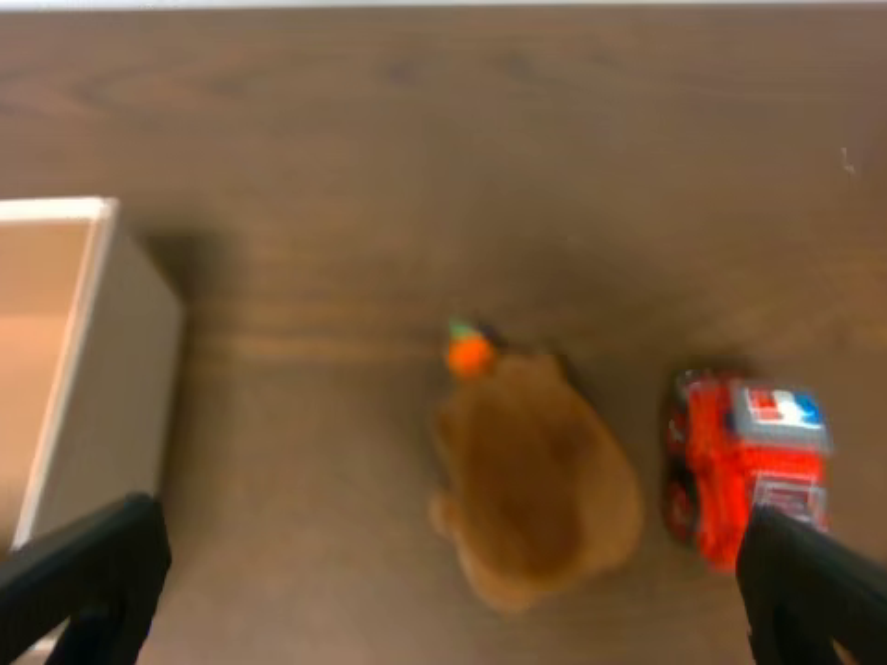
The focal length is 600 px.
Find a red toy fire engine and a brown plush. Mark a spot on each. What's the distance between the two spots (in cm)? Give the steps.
Red toy fire engine: pixel (747, 436), depth ≈ 26.6 cm
Brown plush: pixel (536, 510), depth ≈ 26.7 cm
Difference in the image plane ≈ 9.9 cm
Depth difference = 26.7 − 26.6 = 0.1 cm
Total distance = √(difference in the image plane² + depth difference²) = √(9.9² + 0.1²) = 9.9 cm
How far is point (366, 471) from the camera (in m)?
0.321
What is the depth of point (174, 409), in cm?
33.6
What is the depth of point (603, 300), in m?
0.373
